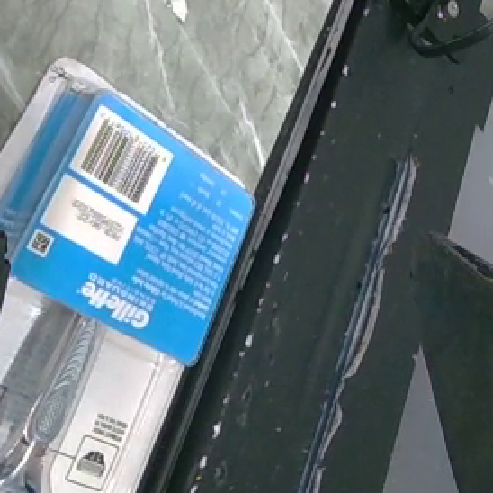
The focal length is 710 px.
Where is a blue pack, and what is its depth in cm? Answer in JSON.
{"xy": [132, 242], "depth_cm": 24.3}
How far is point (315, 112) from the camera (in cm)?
34.4
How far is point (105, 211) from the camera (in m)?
0.24
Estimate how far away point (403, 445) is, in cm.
36.5
